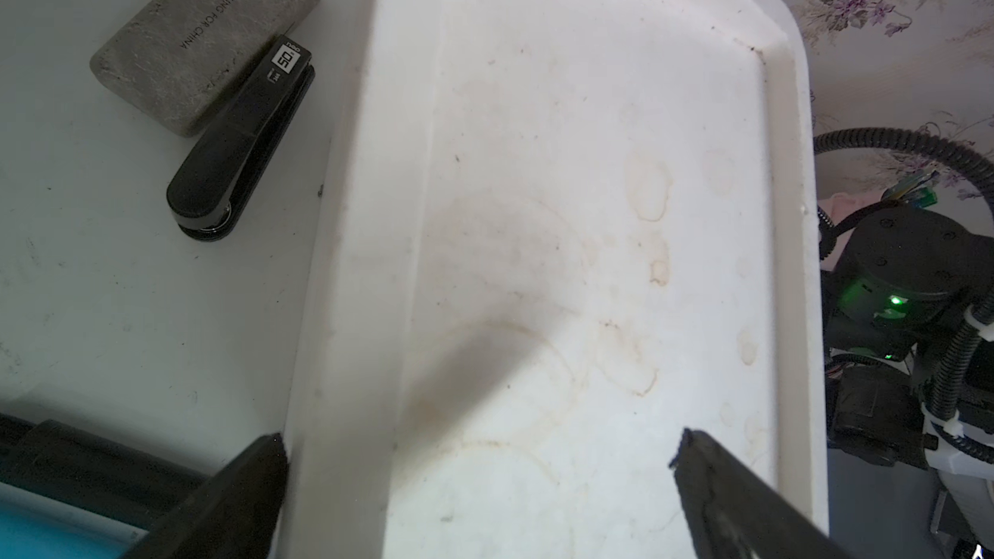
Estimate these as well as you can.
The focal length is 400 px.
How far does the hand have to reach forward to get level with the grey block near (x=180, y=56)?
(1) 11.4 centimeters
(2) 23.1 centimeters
2

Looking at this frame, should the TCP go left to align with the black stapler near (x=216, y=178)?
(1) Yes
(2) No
1

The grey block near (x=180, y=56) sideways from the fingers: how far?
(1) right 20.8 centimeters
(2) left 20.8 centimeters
2

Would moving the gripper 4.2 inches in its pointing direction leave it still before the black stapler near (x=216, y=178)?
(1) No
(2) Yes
2

